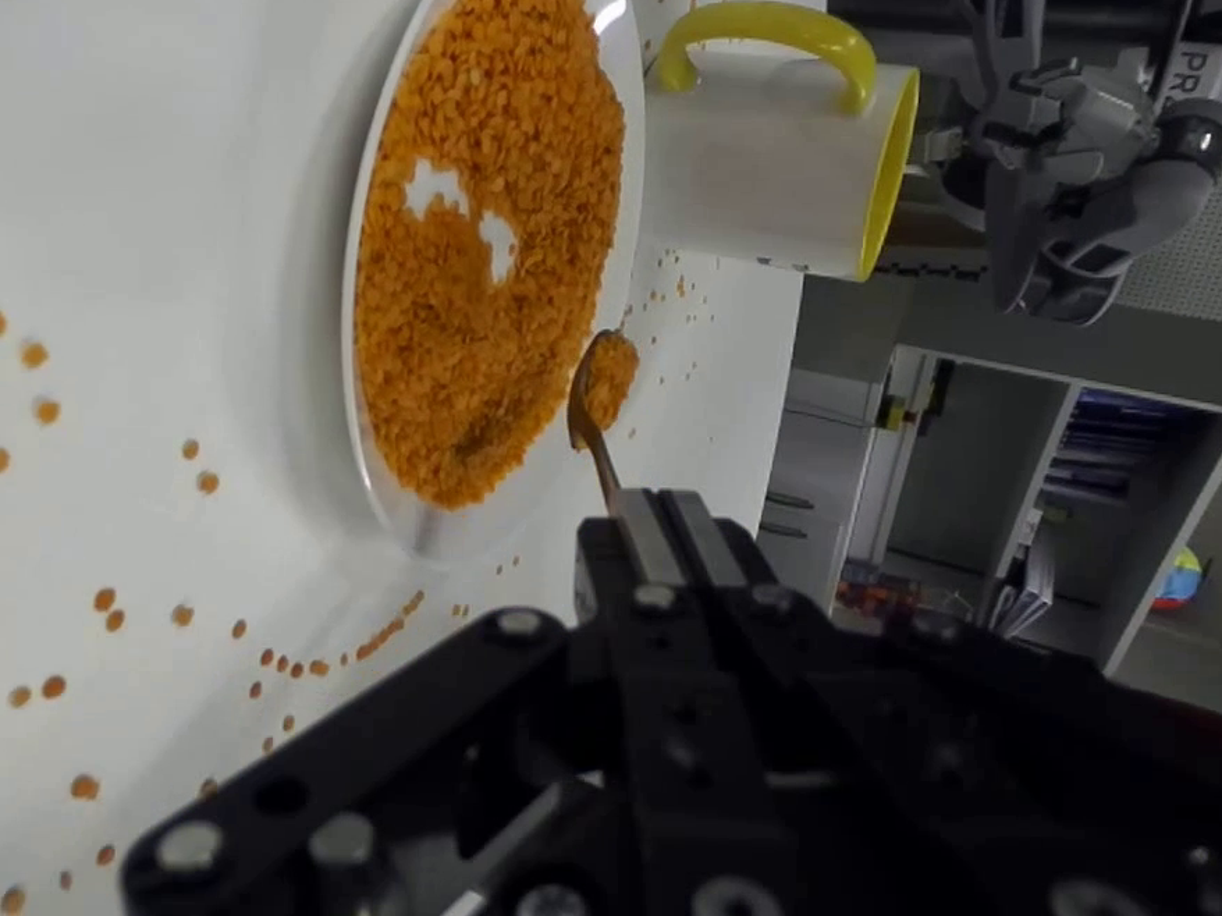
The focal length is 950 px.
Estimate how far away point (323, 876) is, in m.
0.084
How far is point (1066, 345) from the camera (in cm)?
225.0
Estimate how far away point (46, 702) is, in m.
0.178
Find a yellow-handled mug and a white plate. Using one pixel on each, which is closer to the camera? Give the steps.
Yellow-handled mug: at (778, 135), depth ≈ 34.7 cm
White plate: at (444, 536), depth ≈ 28.4 cm
Depths: 28.4 < 34.7
Closer to the camera: white plate
